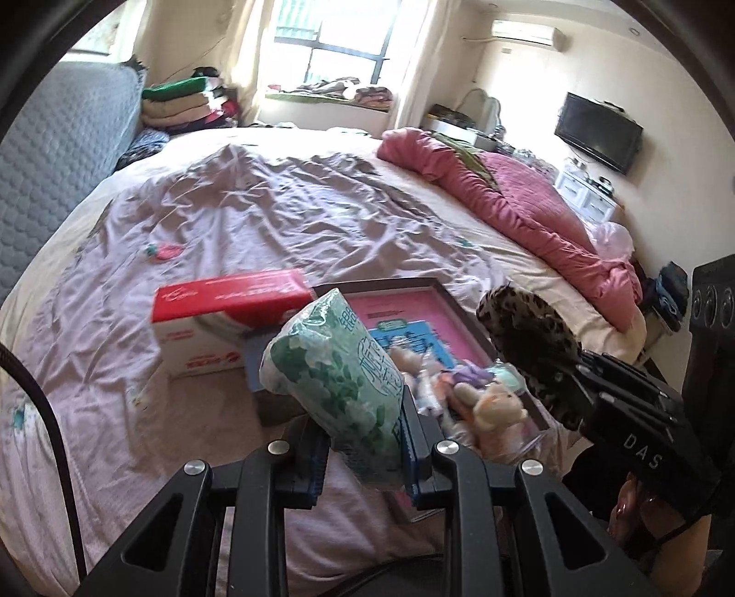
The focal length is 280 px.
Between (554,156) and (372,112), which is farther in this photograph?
(372,112)

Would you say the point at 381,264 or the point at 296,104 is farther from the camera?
the point at 296,104

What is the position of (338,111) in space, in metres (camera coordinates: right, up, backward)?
(-0.276, 2.187, -2.337)

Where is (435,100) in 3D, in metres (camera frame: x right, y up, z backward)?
(0.837, 2.602, -2.501)

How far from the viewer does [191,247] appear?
429 mm

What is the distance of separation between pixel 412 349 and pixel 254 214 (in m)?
0.414

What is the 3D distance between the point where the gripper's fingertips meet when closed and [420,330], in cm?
27.8

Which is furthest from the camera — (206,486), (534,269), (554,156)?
(554,156)

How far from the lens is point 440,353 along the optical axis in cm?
37.5

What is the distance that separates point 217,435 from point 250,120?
8.462 feet

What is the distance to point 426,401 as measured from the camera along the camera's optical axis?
22.7 centimetres

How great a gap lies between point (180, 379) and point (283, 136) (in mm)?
1384

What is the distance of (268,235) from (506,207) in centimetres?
77.4

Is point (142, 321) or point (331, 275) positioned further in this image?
point (331, 275)

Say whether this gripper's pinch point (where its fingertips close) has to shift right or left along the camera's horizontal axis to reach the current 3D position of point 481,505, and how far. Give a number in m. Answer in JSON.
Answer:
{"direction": "right", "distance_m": 0.028}

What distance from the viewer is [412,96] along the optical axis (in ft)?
7.494

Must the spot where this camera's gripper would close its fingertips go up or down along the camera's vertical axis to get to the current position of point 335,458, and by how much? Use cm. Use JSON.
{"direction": "down", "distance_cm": 9.7}

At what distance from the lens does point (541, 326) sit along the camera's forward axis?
0.123m

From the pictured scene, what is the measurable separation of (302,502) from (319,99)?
10.320 ft

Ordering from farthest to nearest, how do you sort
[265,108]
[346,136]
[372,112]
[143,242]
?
1. [372,112]
2. [265,108]
3. [346,136]
4. [143,242]

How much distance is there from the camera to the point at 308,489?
0.217ft

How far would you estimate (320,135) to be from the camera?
1310mm

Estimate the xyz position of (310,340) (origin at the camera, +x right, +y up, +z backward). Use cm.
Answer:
(-1.6, -0.6, -8.2)

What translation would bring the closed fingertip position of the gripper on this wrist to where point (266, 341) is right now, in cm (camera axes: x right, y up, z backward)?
(-9.6, 1.5, -13.3)

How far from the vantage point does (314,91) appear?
2296 mm

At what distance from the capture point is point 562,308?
56.6 centimetres

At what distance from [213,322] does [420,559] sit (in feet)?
1.032
